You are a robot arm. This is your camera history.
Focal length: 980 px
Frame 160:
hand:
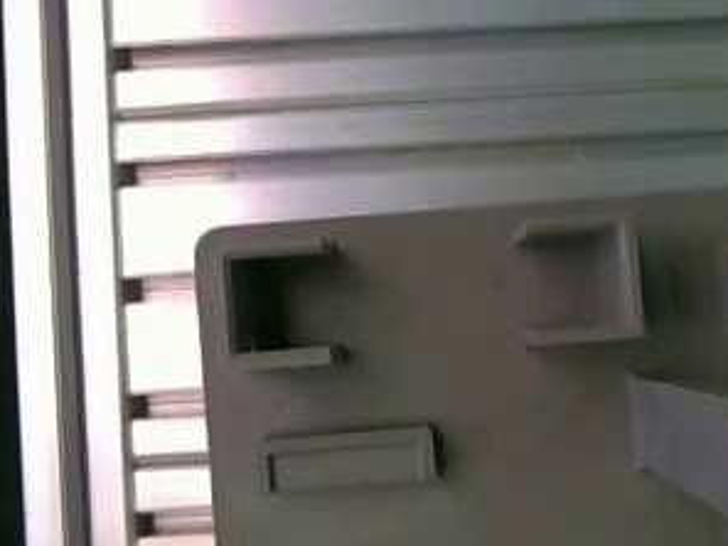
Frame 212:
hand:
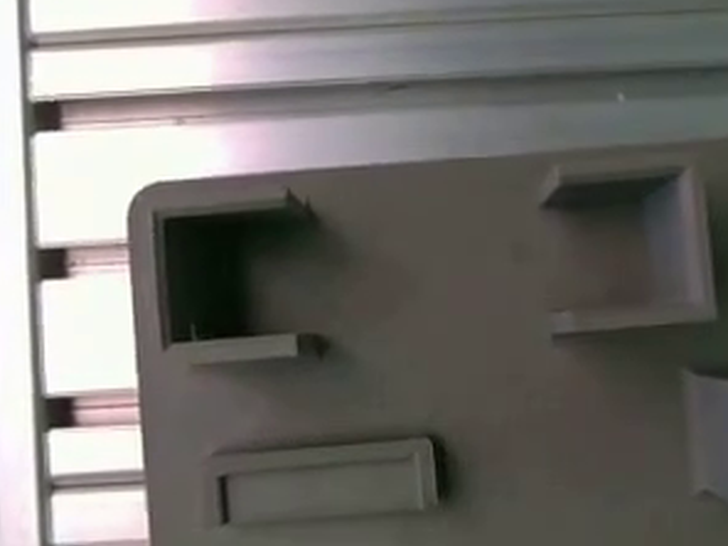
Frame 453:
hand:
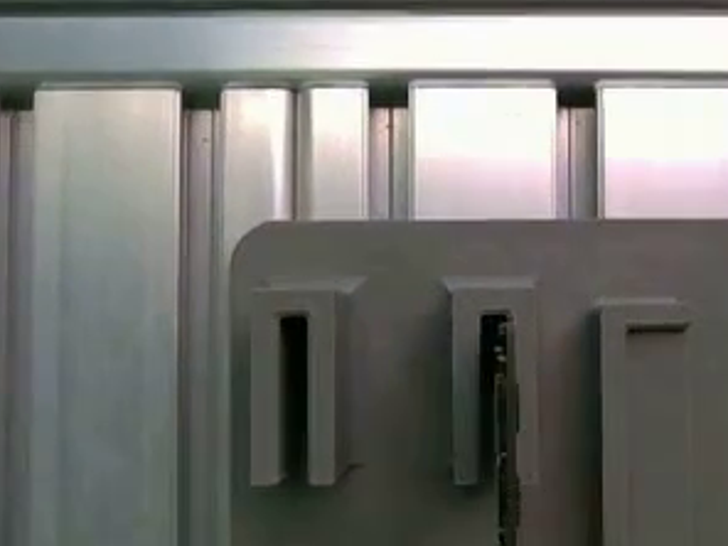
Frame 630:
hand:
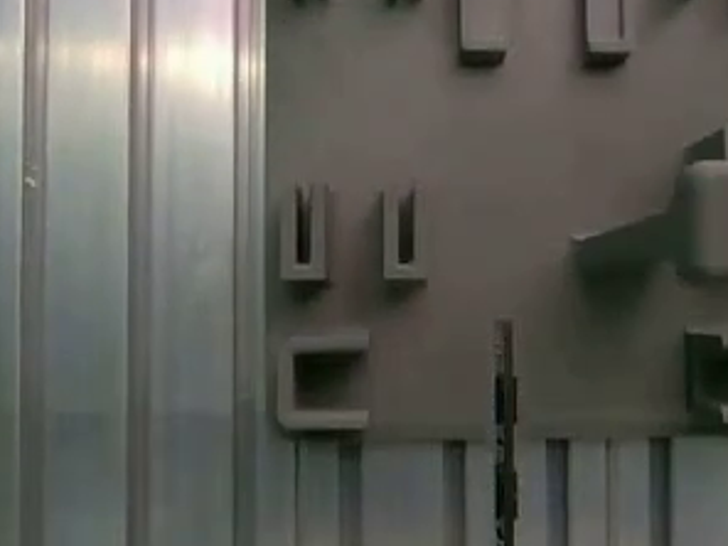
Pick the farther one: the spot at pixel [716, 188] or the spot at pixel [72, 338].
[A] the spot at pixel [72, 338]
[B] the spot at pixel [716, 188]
A
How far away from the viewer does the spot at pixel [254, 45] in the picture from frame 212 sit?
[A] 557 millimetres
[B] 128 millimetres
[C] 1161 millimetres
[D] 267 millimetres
D
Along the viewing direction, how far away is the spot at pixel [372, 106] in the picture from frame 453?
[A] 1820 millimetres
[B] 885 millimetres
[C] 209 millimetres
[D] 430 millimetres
C
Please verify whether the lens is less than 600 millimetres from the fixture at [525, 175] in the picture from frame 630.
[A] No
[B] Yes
B
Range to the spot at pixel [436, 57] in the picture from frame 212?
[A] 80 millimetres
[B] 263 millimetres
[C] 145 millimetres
B
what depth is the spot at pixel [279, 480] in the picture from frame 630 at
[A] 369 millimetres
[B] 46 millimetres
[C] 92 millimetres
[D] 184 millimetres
A
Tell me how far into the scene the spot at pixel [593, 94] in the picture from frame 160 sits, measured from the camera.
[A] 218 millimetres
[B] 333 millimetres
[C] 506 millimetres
B
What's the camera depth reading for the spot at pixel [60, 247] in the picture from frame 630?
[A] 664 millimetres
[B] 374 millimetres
B
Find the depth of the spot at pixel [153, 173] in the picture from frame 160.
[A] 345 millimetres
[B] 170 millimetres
A
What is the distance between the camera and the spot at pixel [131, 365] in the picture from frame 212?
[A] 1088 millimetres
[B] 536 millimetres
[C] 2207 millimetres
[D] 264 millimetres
D
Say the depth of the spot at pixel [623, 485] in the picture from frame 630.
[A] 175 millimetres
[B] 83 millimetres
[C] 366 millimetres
C
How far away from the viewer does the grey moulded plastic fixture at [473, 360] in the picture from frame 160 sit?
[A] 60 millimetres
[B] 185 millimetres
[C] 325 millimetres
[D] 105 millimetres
C
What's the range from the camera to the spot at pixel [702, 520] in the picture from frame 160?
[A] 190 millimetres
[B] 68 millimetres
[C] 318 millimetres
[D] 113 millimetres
C
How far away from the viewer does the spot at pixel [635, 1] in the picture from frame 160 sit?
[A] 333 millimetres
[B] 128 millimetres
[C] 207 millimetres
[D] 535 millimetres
A
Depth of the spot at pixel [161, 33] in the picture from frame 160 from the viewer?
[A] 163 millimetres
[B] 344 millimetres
B
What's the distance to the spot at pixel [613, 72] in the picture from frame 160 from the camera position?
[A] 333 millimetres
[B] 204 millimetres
A
